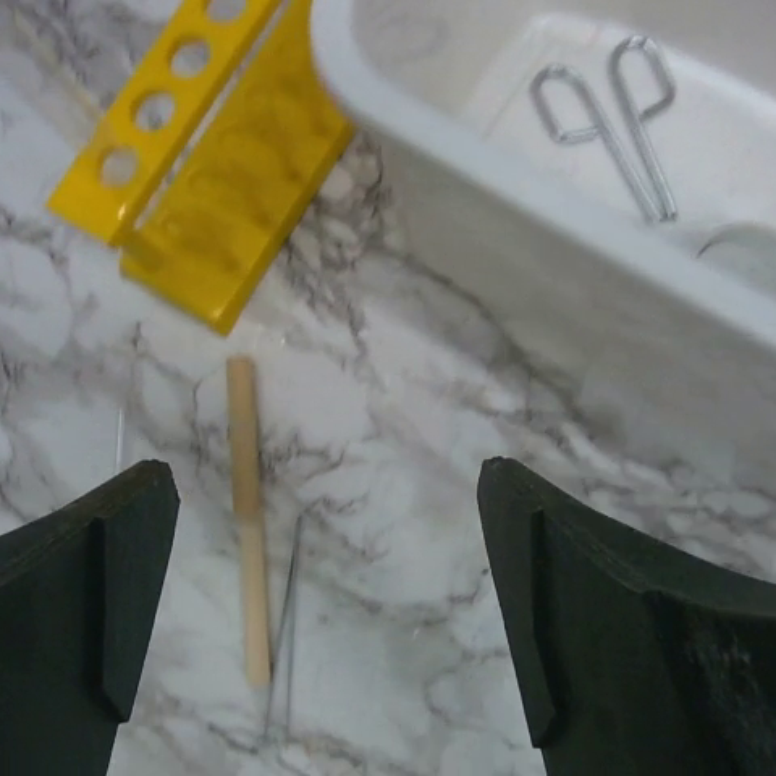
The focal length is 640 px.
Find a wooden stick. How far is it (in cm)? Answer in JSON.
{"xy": [243, 413], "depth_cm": 35.1}
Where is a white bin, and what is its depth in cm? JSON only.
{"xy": [725, 379], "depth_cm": 24.0}
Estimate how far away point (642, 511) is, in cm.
34.0
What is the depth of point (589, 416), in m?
0.349
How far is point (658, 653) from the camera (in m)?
0.065
